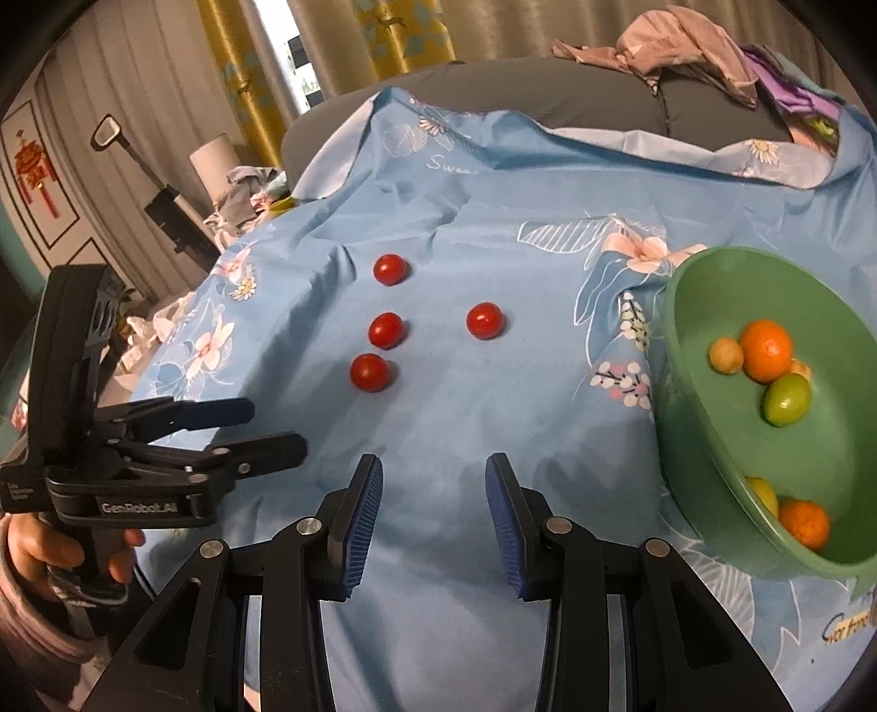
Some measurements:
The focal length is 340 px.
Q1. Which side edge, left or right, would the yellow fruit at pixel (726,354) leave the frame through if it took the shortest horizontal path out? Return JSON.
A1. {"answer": "right"}

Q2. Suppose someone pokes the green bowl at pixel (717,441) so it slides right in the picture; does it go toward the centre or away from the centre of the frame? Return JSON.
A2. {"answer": "away from the centre"}

